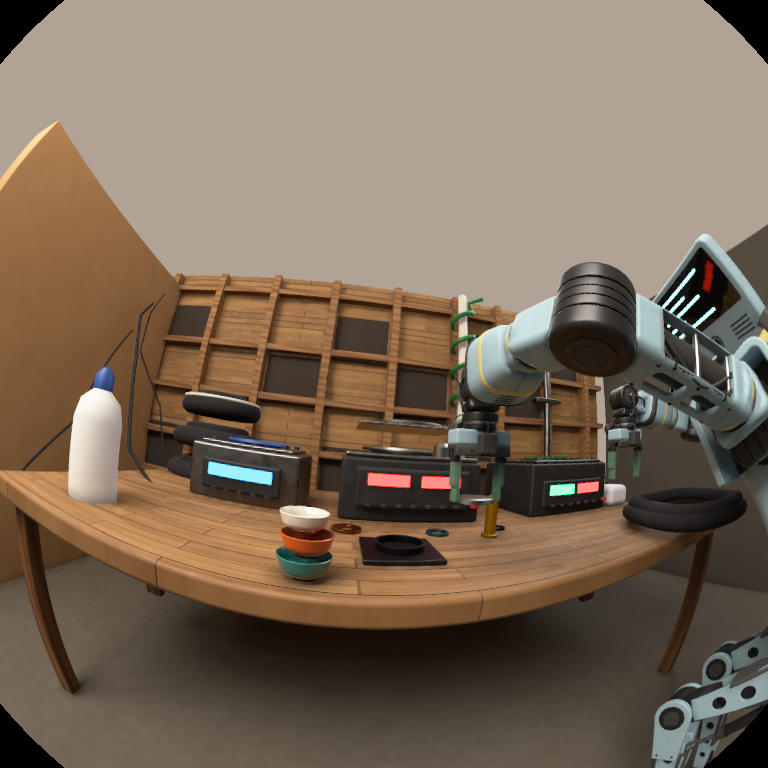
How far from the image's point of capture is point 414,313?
8.062 feet

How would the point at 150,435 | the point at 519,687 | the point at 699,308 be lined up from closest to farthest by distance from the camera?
the point at 699,308 → the point at 519,687 → the point at 150,435

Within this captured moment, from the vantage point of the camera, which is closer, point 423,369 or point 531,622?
point 531,622

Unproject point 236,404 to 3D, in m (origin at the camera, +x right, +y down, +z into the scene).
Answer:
(-0.721, 0.100, 1.351)

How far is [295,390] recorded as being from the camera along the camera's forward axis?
7.187ft

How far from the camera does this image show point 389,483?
94.6 cm

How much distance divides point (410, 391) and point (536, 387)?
1.908 m

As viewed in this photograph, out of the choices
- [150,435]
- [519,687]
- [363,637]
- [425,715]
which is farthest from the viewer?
[150,435]

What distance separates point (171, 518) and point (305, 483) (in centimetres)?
61.9

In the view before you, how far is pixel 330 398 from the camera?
221.3cm

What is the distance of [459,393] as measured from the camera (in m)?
0.546

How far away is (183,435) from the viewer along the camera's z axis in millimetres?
1202

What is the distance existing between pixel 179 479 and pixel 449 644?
4.995 ft

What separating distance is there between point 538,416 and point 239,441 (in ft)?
7.728

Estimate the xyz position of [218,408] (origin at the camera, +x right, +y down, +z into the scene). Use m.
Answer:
(-0.791, 0.117, 1.288)

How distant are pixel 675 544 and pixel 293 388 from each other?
2.315 meters

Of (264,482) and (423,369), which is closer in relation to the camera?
(264,482)

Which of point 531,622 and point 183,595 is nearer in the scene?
point 183,595

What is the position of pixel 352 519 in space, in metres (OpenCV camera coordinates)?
(-0.105, 0.453, 0.934)

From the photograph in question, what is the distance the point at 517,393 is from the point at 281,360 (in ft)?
6.808

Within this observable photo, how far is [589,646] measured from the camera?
2.729 feet

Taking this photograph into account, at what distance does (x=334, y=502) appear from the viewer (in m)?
1.236

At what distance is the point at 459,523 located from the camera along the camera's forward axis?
0.968 meters
